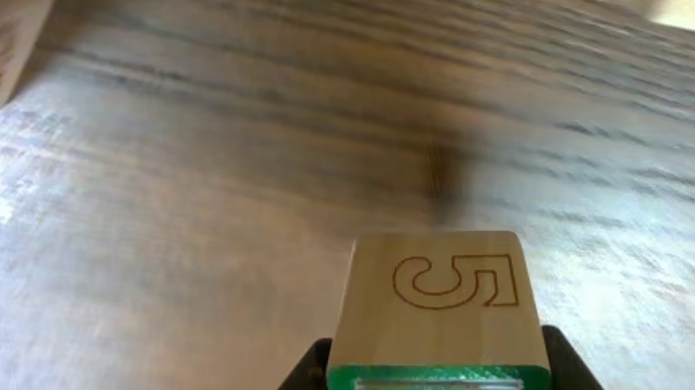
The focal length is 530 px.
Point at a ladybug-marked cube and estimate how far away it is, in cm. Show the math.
Position in the image: (437, 359)
Edge pixels: (332, 351), (544, 351)
Size in pixels = 544 - 332 = 212 px
Physical size ≈ 3.0 cm
Depth = focal length · physical size / size in pixels = 530 · 3.0 / 212 = 7.5 cm
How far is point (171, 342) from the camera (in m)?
0.13
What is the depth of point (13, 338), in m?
0.13
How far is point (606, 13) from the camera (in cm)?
9.4
